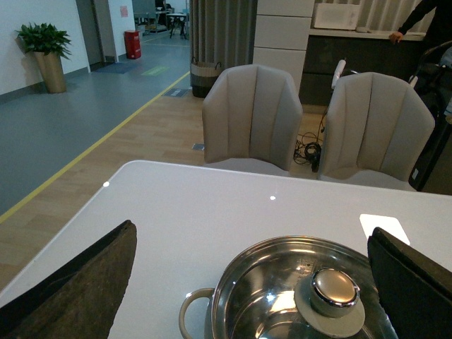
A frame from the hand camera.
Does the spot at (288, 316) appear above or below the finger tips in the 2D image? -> below
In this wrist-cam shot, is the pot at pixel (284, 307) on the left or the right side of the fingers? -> right
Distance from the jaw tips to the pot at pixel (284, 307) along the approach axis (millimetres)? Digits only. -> 177
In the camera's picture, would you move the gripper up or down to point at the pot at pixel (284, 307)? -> down
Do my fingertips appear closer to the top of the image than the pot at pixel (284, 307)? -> yes
